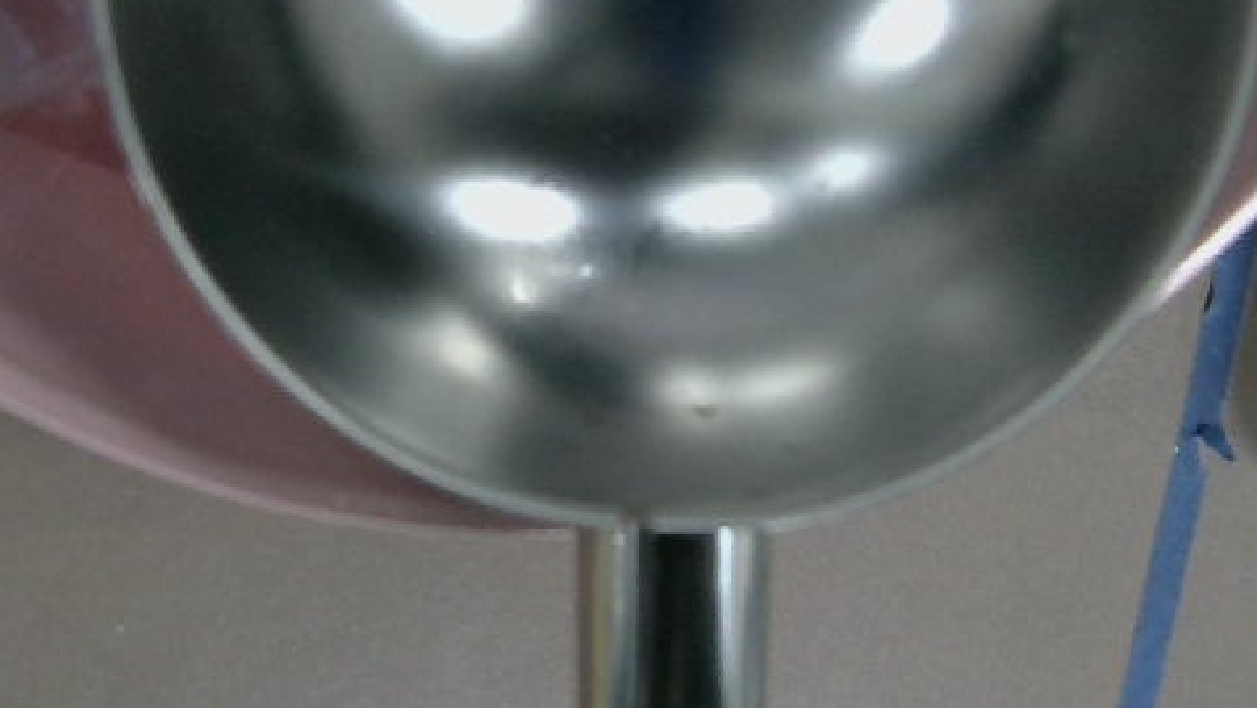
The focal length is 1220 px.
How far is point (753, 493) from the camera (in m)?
0.104
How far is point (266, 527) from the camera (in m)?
0.218
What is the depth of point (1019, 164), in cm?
10.8
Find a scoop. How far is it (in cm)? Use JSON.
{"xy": [682, 93], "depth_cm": 11.1}
